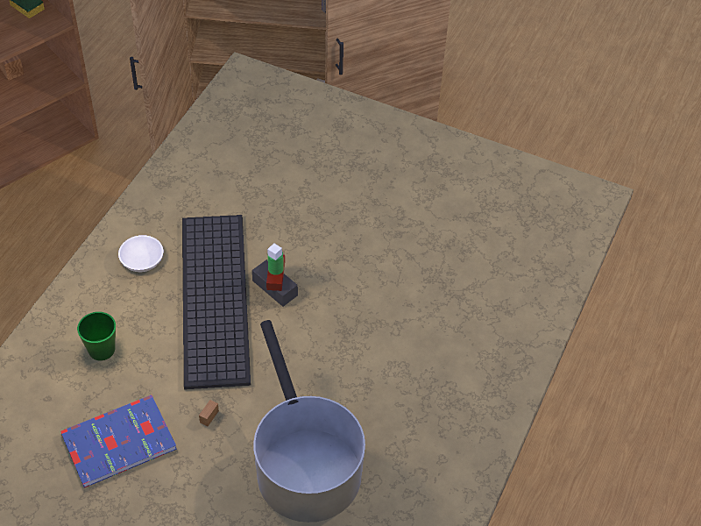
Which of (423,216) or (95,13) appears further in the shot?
(95,13)

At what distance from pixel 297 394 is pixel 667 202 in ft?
5.892

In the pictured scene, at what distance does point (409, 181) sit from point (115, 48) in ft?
5.731

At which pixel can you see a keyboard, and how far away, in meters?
(215, 303), 2.521 meters

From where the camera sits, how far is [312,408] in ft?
7.527

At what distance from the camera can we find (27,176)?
12.388ft

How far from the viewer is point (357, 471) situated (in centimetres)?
218.1

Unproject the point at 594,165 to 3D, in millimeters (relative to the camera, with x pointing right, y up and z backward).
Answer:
(766, 307, -3868)

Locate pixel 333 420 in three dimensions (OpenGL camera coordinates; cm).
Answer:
(-3.2, -29.5, -230.7)

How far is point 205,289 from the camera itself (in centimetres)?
254.3

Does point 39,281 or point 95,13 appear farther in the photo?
point 95,13

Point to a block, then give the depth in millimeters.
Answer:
(278,295), 2523 millimeters

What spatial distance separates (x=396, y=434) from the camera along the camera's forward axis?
2.356 meters

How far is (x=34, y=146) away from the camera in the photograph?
3.839 metres

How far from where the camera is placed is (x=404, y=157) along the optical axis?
281.1 centimetres

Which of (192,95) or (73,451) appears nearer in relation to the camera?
(73,451)

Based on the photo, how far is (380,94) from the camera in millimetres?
3711

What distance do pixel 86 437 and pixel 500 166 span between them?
111.2 centimetres

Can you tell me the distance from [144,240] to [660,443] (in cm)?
149.8
